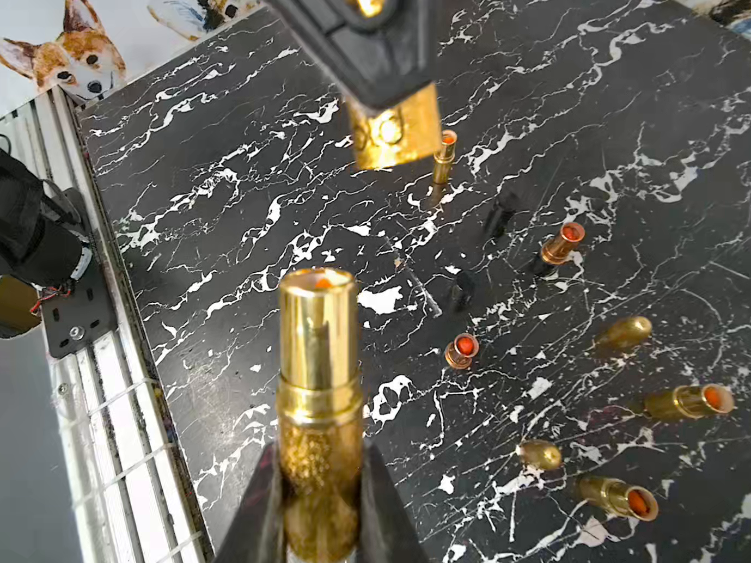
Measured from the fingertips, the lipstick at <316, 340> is 0.044 metres away.
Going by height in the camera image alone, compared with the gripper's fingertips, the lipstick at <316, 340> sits higher.
